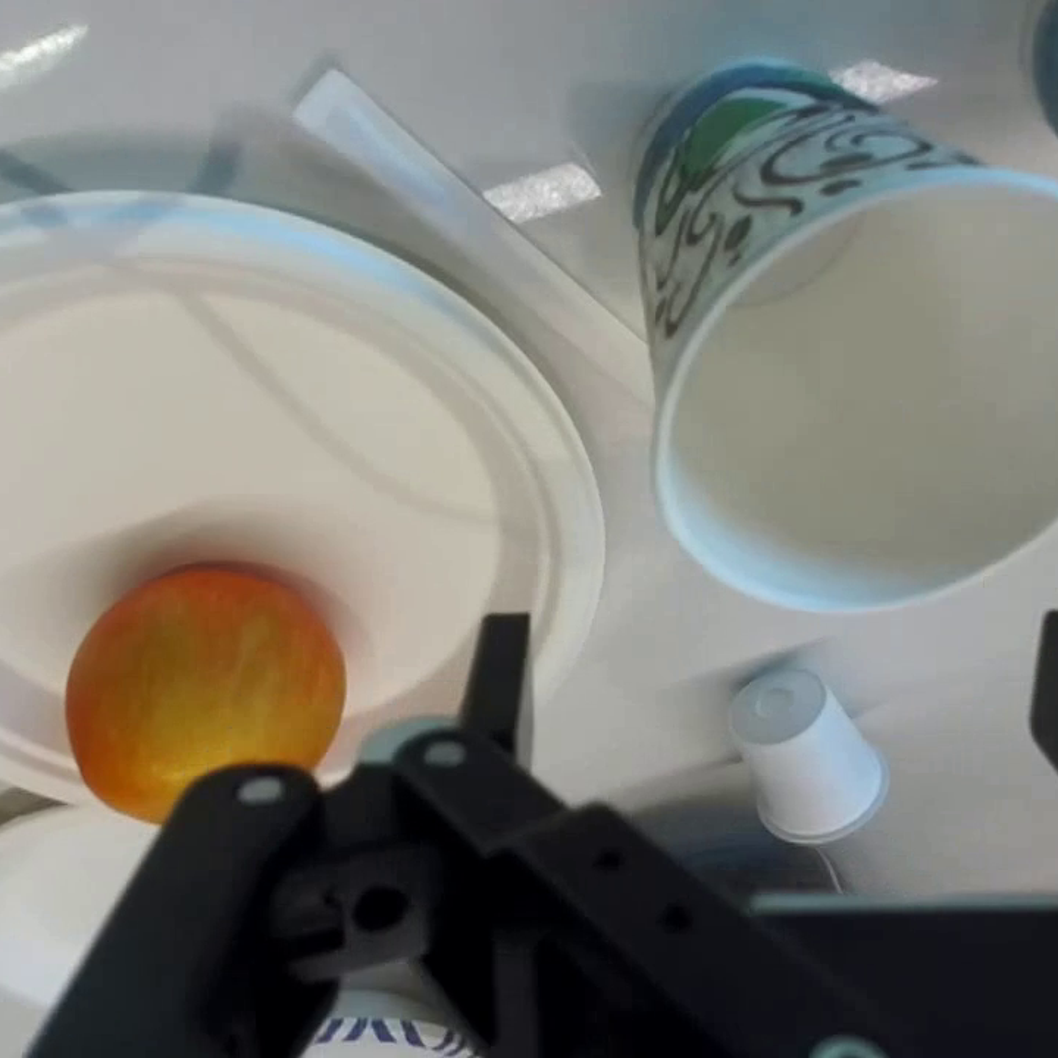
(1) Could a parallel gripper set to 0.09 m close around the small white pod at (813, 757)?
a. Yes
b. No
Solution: a. Yes
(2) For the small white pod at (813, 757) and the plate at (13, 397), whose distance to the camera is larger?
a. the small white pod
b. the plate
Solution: a. the small white pod
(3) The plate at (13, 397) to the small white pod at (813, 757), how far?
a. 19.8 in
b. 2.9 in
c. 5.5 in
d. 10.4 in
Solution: d. 10.4 in
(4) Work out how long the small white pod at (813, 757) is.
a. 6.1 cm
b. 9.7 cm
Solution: a. 6.1 cm
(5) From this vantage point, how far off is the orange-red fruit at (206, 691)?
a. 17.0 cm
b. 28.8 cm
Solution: b. 28.8 cm
